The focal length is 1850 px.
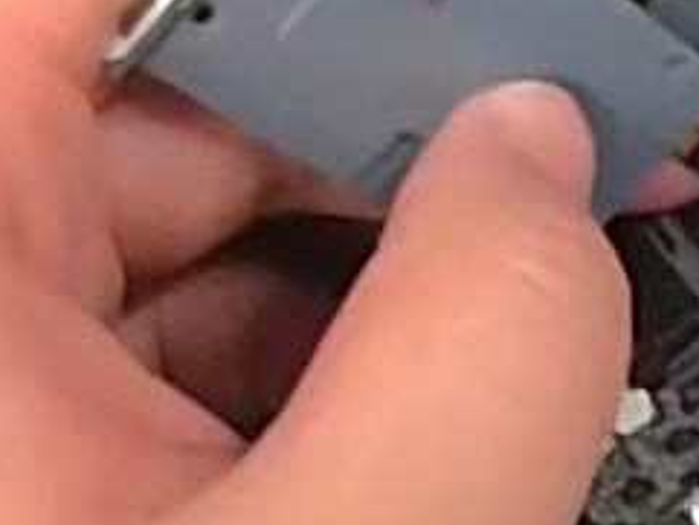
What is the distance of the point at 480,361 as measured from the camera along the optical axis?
4.96 inches

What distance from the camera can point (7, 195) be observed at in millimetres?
122

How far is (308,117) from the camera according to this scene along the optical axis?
145 millimetres

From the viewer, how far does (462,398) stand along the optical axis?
124 mm

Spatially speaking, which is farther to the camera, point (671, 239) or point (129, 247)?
point (671, 239)

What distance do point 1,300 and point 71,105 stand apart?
0.053ft

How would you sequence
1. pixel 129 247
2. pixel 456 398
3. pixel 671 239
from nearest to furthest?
pixel 456 398, pixel 129 247, pixel 671 239

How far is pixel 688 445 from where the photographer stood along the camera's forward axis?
0.18 m

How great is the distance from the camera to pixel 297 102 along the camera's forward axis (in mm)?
144

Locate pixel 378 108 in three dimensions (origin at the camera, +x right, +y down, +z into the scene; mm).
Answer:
(2, -12, 147)

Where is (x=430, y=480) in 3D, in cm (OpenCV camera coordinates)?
(0.5, 1.4, 12.2)

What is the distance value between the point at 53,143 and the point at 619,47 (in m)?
0.05

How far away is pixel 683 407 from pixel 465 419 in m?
0.06

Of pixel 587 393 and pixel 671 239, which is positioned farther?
pixel 671 239

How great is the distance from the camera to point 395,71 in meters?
0.15

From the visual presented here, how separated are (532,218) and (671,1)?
0.06 meters

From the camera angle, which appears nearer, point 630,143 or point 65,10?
point 65,10

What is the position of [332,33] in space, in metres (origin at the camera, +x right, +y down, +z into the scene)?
(-0.001, -0.017, 0.141)

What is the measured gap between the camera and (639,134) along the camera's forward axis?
15.8 cm

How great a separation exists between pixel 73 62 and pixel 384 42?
0.03 m

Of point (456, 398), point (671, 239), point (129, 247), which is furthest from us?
point (671, 239)

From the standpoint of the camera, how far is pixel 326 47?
142 millimetres
